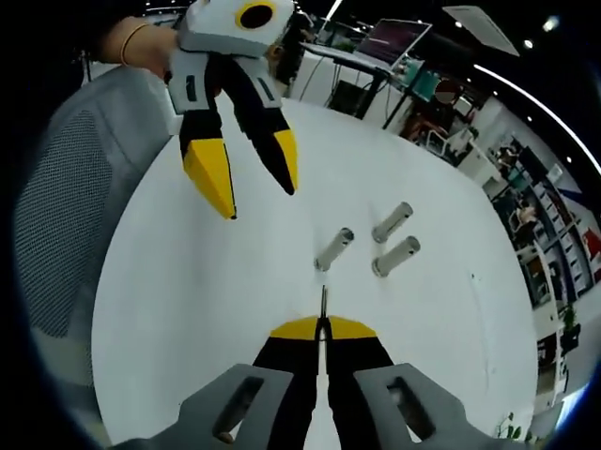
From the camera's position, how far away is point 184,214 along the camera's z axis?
0.189 m

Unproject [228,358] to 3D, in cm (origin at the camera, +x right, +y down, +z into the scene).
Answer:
(-7.2, 11.0, 13.1)

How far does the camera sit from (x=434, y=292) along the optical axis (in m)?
0.243

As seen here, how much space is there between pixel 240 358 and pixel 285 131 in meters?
0.188

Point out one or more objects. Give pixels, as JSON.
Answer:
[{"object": "cotter pin", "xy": [324, 303]}]

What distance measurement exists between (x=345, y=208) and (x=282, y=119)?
165 millimetres

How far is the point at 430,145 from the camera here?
1.974 meters

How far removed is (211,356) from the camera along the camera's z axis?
12.6 cm

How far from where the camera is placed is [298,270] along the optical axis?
0.201 metres

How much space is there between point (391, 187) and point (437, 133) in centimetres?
217.0

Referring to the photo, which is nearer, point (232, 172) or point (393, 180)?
point (232, 172)

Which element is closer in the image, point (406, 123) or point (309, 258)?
point (309, 258)

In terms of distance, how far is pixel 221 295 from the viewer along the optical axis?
16.0cm

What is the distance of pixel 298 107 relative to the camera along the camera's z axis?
0.432m

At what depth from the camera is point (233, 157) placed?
261 millimetres

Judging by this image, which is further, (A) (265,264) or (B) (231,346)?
(A) (265,264)

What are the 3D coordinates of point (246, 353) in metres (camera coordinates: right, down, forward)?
(-0.057, 0.107, 0.139)

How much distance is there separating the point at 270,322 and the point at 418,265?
0.721ft
